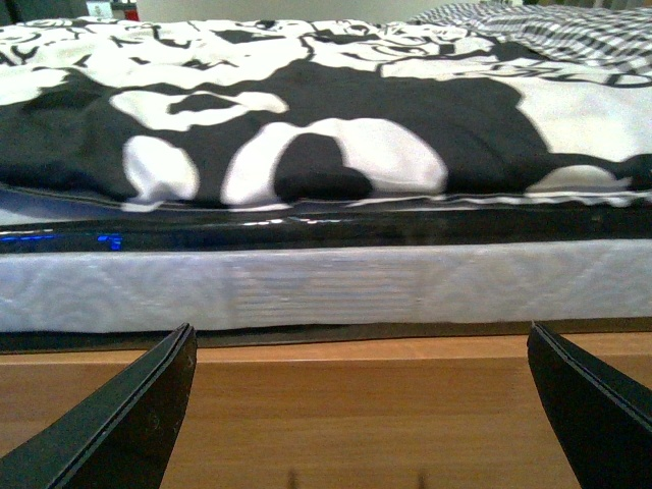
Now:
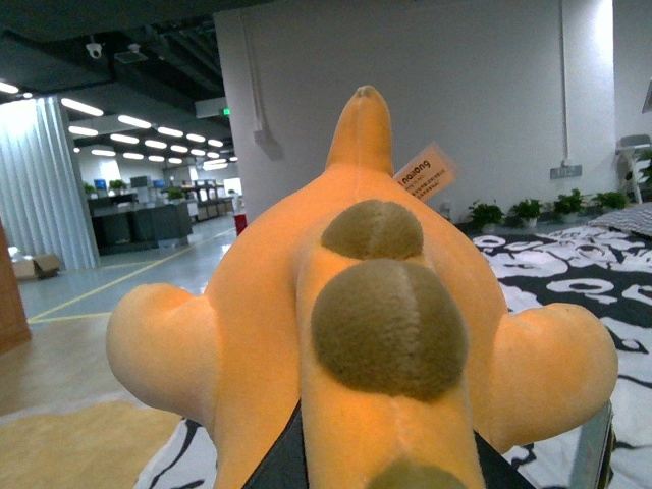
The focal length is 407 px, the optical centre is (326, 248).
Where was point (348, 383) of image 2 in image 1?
moved
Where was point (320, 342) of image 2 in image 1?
moved
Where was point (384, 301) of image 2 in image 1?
moved
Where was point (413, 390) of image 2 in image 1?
moved
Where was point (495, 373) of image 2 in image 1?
out of view
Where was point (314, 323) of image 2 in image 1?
moved
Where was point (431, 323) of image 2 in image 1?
moved
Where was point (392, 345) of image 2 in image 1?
moved
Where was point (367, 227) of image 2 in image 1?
moved
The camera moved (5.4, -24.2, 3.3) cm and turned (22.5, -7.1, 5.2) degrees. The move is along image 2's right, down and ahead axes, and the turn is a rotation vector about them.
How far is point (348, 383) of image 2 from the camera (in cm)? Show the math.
Match in image 1: it moved, so can't triangulate
Estimated depth ~ 6.4 cm
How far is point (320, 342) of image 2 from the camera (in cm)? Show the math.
Match in image 1: it moved, so can't triangulate
Estimated depth ~ 6.8 cm
